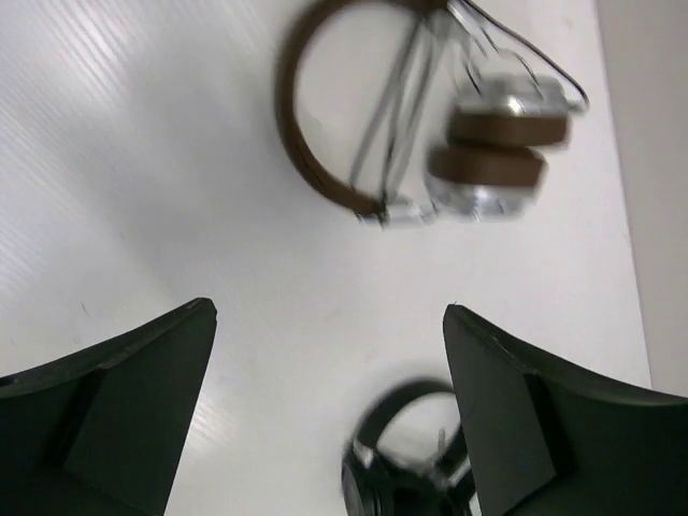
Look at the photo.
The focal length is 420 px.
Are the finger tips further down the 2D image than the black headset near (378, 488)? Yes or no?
No.
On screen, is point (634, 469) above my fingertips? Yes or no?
No.
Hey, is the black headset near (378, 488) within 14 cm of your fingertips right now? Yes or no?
No.
